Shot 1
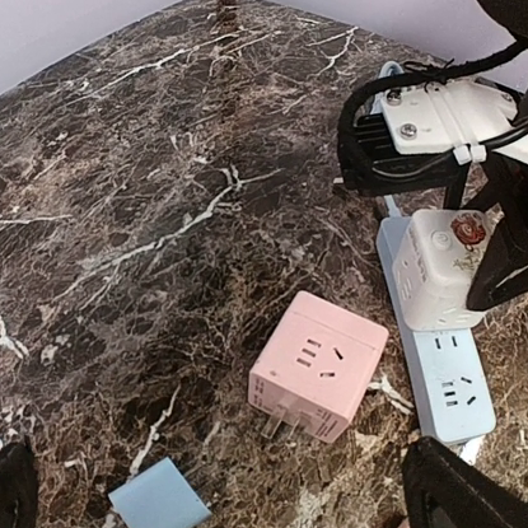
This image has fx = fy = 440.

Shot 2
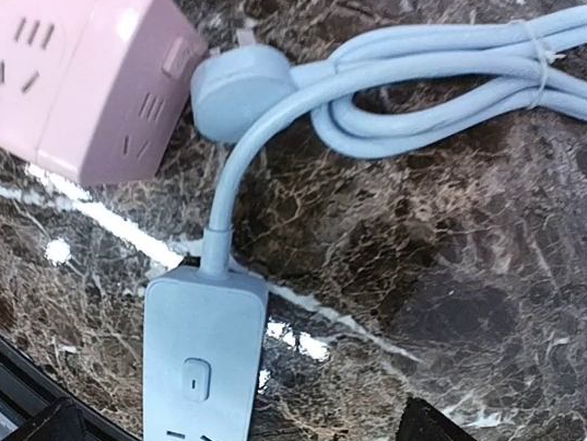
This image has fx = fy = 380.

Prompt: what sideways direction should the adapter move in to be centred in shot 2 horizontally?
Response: Right

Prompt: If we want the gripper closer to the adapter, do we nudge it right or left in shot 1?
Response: Right

